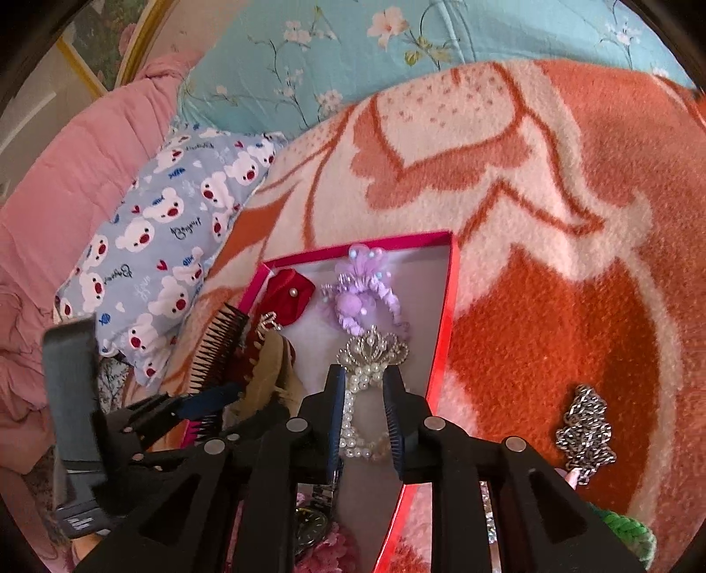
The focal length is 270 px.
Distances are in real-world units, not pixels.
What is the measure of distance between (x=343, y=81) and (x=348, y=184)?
0.686 ft

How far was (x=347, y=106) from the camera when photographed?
37.0 cm

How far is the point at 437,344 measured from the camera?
134 millimetres

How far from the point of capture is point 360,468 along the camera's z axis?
0.14 metres

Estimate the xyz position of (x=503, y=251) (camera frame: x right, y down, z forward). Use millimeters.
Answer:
(109, -38, 180)

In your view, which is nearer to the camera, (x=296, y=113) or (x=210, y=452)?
(x=210, y=452)

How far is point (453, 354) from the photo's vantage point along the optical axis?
159 mm

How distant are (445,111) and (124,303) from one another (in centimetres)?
54.0

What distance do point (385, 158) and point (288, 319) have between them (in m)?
0.23

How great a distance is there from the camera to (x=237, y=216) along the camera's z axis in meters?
0.48

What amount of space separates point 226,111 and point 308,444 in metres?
0.65

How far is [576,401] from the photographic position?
109 mm

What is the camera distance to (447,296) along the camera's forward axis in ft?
0.49

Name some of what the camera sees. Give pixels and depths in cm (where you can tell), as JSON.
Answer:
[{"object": "clip", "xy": [273, 366], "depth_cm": 18.6}, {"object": "box", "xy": [446, 308], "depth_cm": 14.7}, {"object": "silver chain", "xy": [584, 432]}, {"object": "pearl bracelet", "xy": [360, 423]}]

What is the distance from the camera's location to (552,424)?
4.38 inches

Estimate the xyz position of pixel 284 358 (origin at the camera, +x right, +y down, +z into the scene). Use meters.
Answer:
(-0.056, 0.043, 0.199)

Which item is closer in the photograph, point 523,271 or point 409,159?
point 523,271
